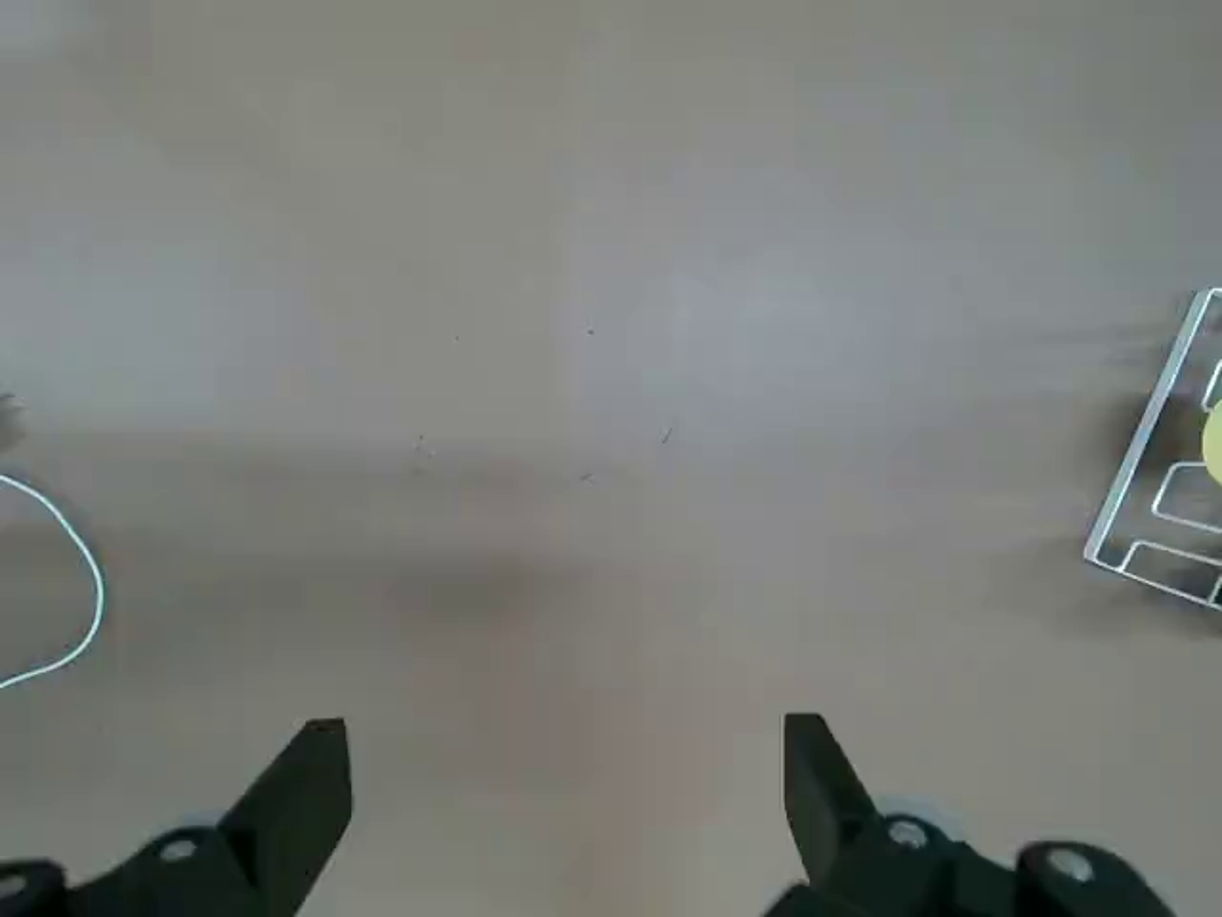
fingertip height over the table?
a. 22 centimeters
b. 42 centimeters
b. 42 centimeters
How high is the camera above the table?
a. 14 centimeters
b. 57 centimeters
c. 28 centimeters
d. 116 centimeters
b. 57 centimeters
